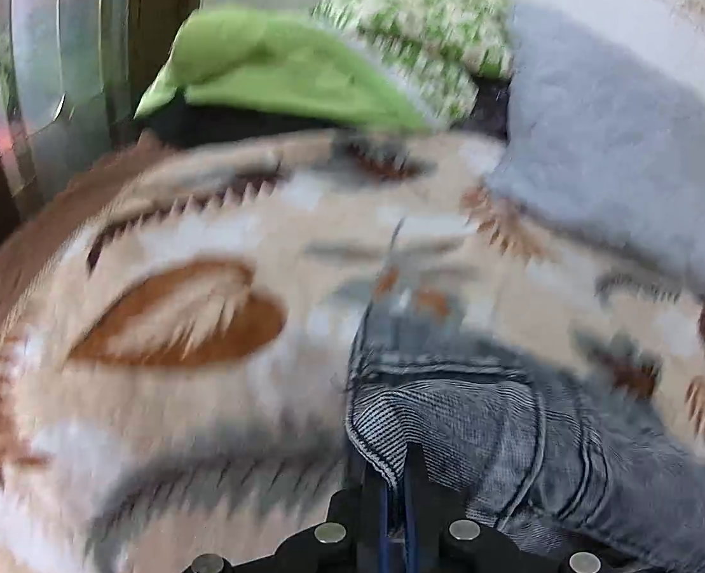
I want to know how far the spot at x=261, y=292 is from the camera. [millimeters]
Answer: Approx. 298 mm
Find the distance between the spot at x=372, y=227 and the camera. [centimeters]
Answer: Approx. 39 cm
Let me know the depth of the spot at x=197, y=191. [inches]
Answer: Approx. 14 in
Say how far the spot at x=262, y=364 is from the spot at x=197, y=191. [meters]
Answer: Approx. 0.21 m
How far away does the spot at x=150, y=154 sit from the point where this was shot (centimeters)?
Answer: Approx. 40 cm
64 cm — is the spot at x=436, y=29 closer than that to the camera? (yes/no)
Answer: Yes
